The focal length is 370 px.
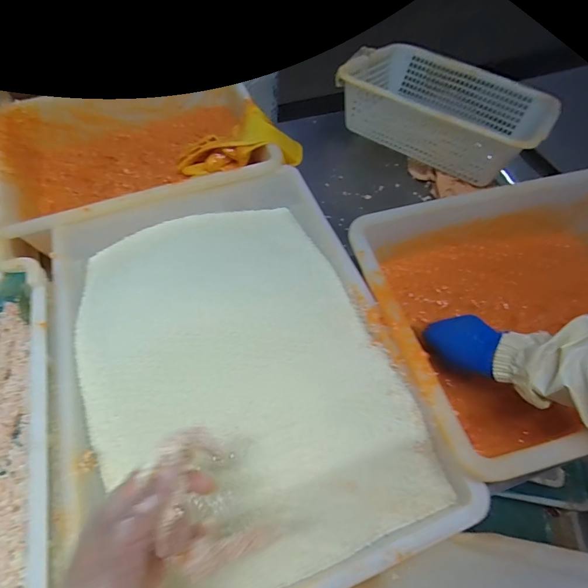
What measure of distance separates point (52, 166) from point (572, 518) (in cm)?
168.6

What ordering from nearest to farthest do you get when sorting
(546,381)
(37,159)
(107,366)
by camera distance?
1. (546,381)
2. (107,366)
3. (37,159)

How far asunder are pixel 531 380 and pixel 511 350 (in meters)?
0.038

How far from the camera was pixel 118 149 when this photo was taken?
2.688 ft

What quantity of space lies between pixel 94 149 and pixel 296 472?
81.5 centimetres

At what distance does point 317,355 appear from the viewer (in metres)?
0.501

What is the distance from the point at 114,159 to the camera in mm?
812

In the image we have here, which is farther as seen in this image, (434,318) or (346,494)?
(434,318)

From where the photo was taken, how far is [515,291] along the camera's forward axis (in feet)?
2.177

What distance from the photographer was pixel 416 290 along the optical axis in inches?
24.82

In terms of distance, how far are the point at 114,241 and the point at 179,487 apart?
489mm

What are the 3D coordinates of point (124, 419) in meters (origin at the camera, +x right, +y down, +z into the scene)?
(-0.212, 0.156, 0.460)

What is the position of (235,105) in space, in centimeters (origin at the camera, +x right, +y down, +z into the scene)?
(-13.9, -45.0, 88.0)

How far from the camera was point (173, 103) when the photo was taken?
862mm

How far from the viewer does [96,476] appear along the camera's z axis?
430 mm

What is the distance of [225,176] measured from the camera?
66.2 centimetres

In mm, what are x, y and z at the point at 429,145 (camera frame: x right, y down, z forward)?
(293, -320, 794)

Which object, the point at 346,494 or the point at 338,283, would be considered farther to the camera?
the point at 338,283

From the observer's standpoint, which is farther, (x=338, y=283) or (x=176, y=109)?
(x=176, y=109)

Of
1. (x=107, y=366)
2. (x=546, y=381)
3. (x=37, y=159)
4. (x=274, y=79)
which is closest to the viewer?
(x=546, y=381)

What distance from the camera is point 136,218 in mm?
652

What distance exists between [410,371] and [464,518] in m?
0.156

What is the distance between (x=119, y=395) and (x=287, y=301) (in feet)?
0.819
